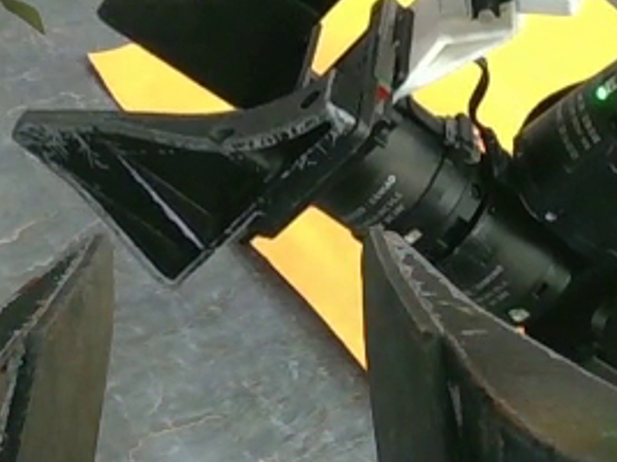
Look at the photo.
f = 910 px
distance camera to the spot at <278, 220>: 30.4 centimetres
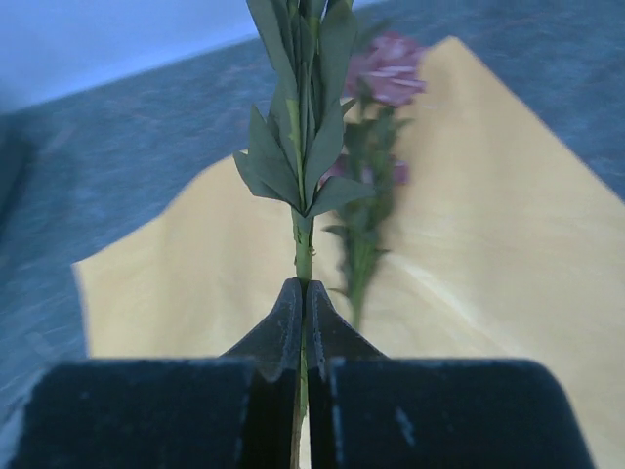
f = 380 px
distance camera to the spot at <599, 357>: 28.9 centimetres
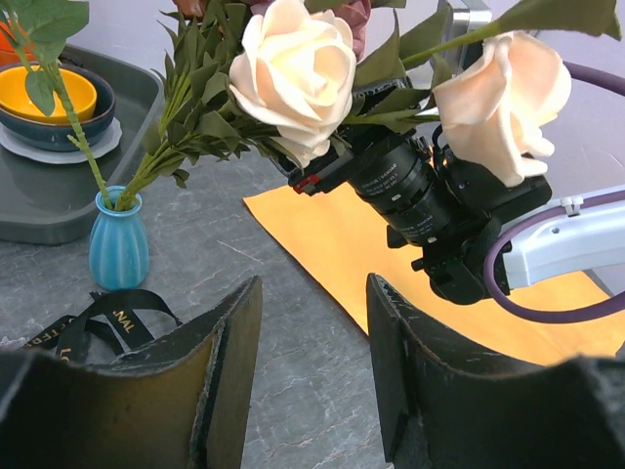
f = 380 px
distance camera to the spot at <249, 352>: 11.8 centimetres
